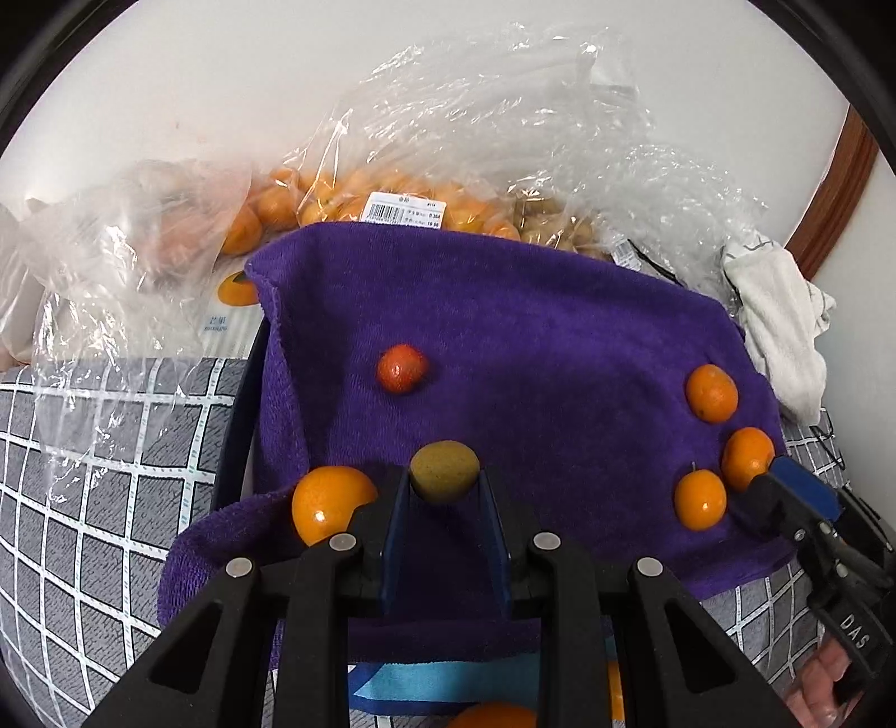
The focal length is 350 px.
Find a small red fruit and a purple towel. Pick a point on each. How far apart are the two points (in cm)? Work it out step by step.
Small red fruit: at (402, 365), depth ≈ 15.0 cm
Purple towel: at (561, 360), depth ≈ 19.3 cm
Difference in the image plane ≈ 8.7 cm
Depth difference = 19.3 - 15.0 = 4.3 cm
Distance = sqrt(difference in the image plane^2 + depth difference^2) = sqrt(8.7^2 + 4.3^2) = 9.7 cm
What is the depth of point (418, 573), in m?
0.120
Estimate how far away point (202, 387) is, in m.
0.145
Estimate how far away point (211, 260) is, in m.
0.152
